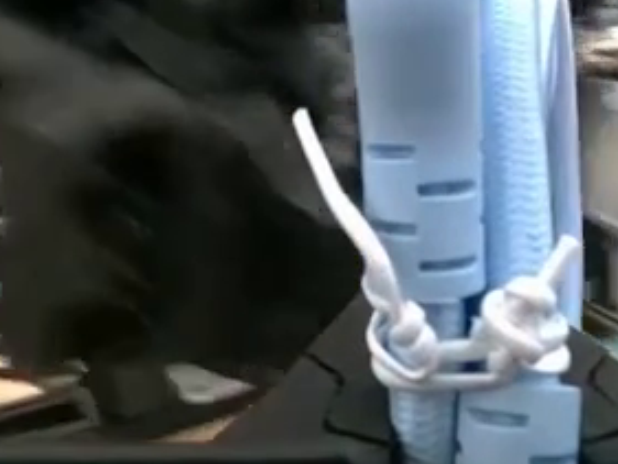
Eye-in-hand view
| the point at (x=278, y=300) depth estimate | 15 cm. |
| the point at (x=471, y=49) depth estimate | 6 cm. |
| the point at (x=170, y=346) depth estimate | 16 cm. |
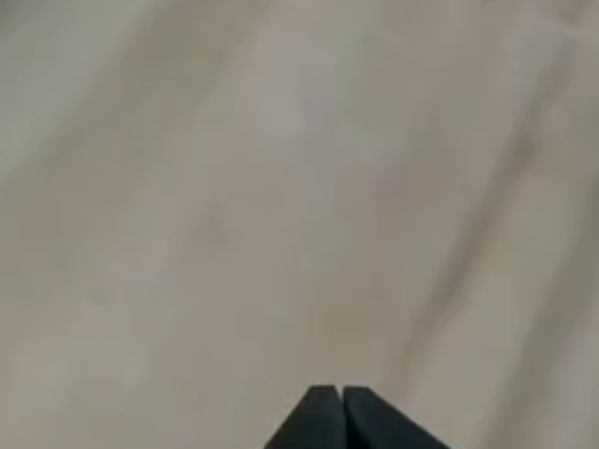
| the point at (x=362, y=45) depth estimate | 37 cm. |
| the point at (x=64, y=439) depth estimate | 27 cm. |
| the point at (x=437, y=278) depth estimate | 33 cm. |
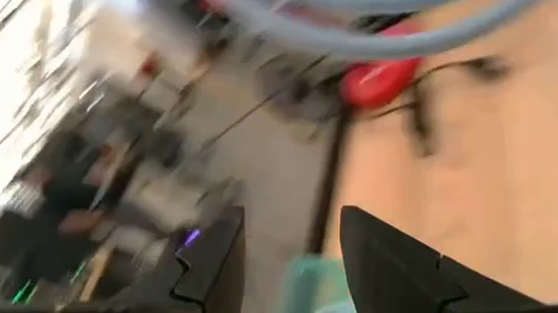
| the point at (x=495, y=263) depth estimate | 35 cm. |
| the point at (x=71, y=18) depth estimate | 264 cm. |
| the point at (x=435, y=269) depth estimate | 7 cm. |
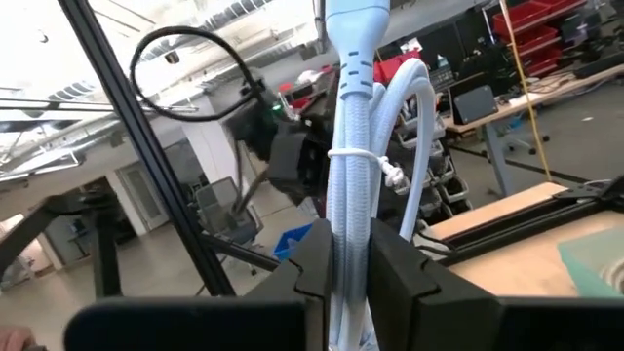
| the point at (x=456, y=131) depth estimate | 209 cm. |
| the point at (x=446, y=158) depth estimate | 216 cm. |
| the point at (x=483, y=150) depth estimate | 381 cm. |
